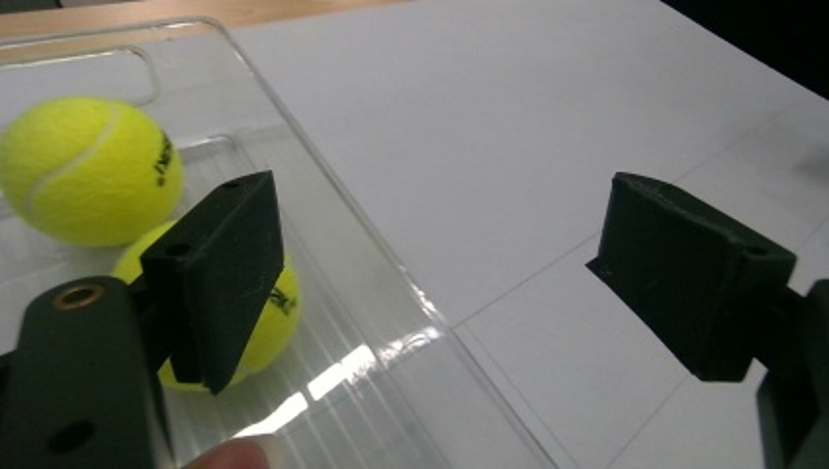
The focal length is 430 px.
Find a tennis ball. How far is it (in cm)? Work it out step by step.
Position in the image: (90, 161)
Opposite edges: (90, 98), (90, 245)
Size in pixels = 245 − 98 = 147 px
True size ≈ 6.0 cm
Distance = focal length × true size ÷ size in pixels = 430 × 6.0 ÷ 147 = 17.6 cm
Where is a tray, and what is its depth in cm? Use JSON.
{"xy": [376, 397], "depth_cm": 18.6}
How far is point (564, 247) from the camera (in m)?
0.268
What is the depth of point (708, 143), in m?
0.381
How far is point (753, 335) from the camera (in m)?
0.074
